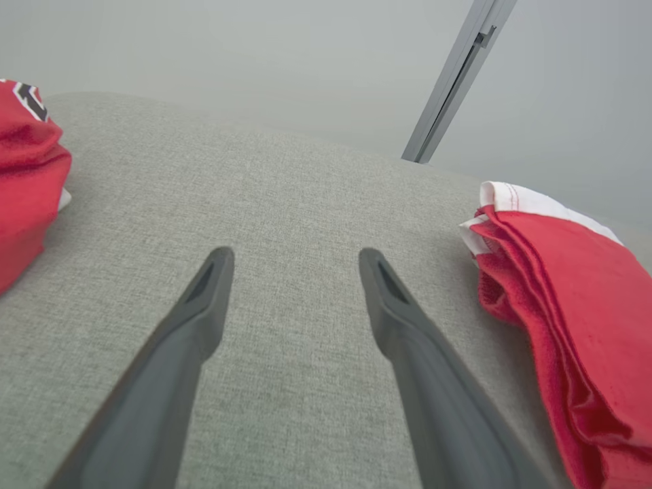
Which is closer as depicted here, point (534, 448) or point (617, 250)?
point (534, 448)

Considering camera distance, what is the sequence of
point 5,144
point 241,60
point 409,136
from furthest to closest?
1. point 409,136
2. point 241,60
3. point 5,144

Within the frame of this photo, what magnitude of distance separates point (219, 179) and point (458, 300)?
188 millimetres

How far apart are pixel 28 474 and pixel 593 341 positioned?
0.765 feet

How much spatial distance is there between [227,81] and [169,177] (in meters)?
0.456

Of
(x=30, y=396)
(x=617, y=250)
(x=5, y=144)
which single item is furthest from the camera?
(x=617, y=250)

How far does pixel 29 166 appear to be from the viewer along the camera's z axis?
6.14 inches

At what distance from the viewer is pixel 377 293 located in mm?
87

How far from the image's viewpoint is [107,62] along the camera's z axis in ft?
1.948

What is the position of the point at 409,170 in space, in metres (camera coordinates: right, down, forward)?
(0.088, -0.078, 0.354)

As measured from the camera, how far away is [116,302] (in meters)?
0.156

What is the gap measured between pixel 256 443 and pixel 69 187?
0.648 feet

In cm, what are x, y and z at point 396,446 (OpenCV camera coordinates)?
(3.0, 8.6, 14.3)

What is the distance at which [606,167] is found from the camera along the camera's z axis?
67.8 centimetres

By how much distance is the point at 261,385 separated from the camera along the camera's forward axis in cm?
14.6

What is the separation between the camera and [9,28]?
56.0cm

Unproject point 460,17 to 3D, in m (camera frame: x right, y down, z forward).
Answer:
(0.219, -0.368, 0.528)

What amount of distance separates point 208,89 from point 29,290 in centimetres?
57.4

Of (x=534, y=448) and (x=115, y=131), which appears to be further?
(x=115, y=131)

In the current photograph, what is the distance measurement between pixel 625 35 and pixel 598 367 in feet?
2.204

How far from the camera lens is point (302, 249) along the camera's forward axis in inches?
8.39

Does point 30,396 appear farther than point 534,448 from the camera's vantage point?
No

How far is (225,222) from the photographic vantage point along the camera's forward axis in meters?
0.214
